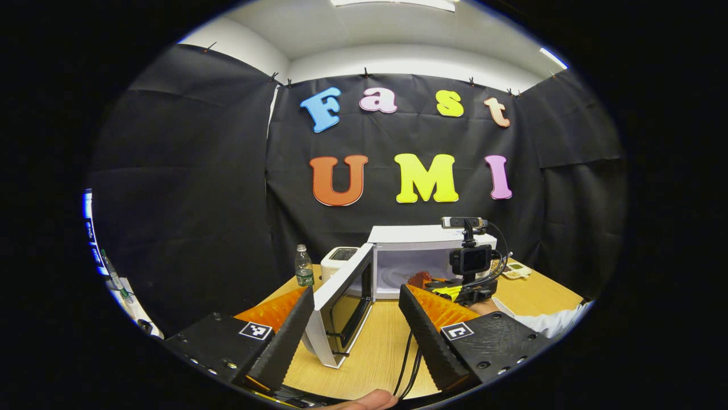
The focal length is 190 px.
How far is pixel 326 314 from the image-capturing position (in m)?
0.20

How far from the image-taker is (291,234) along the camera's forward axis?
910 millimetres

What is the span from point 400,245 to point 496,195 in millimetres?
731

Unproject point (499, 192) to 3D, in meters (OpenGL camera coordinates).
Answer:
(0.758, 0.093, -0.786)

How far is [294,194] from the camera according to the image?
2.932ft

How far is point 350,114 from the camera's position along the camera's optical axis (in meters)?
0.89

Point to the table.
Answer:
[375,356]

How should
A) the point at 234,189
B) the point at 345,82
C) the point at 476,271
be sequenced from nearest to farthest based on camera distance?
the point at 476,271 → the point at 234,189 → the point at 345,82

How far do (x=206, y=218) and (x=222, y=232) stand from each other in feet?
0.34

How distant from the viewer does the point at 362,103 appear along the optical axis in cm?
88.0

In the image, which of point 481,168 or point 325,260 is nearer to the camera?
point 325,260

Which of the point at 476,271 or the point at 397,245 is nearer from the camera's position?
the point at 476,271

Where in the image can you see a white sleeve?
(549,322)

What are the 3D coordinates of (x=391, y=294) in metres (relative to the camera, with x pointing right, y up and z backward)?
(0.094, -0.306, -0.504)

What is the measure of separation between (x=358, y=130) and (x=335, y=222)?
1.846ft

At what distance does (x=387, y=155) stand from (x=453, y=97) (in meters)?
0.65

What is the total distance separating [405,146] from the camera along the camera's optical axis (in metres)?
0.88

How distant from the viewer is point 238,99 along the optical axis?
24.05 inches

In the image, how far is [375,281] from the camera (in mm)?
506
